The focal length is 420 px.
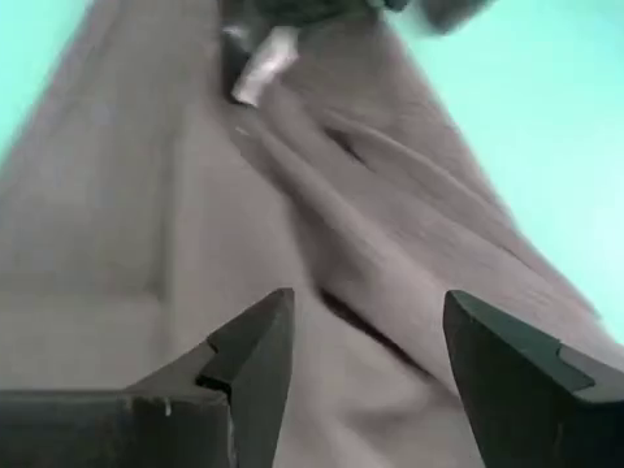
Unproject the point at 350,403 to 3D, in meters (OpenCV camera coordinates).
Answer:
(0.022, 0.098, 0.241)

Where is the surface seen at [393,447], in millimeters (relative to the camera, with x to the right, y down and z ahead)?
(48, 127, 244)

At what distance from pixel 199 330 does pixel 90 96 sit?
142 millimetres

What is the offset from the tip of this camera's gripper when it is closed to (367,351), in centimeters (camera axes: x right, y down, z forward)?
(1.8, 5.1, 14.0)

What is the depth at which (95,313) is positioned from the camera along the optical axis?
0.709 ft

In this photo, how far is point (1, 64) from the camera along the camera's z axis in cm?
22.5

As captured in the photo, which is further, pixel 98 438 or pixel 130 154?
pixel 130 154

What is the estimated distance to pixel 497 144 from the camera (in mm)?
307

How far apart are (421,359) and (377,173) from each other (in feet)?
0.392

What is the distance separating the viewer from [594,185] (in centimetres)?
32.6

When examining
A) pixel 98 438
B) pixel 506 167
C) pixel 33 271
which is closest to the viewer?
pixel 98 438

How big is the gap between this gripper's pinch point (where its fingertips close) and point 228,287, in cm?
14.3

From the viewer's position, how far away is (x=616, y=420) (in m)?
0.048

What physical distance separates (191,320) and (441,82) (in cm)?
23.8

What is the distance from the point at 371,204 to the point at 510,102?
0.505 feet

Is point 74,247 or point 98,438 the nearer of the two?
point 98,438

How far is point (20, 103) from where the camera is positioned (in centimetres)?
22.4

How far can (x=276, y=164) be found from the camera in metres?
0.254

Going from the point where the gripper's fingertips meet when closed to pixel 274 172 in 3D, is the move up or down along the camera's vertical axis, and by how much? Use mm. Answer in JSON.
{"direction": "up", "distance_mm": 56}

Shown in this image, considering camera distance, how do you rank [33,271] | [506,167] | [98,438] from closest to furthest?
[98,438], [33,271], [506,167]

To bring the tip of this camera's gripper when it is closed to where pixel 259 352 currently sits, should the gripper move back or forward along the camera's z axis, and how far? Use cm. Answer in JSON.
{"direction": "back", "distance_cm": 3.7}

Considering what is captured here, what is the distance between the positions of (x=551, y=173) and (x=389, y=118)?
5.74 inches

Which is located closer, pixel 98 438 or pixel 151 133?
pixel 98 438

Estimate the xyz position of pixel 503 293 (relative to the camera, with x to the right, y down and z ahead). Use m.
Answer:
(0.132, 0.040, 0.280)

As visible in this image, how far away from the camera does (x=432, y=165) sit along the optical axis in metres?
0.272

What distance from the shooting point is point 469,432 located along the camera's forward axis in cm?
25.6

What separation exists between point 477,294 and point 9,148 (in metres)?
0.284
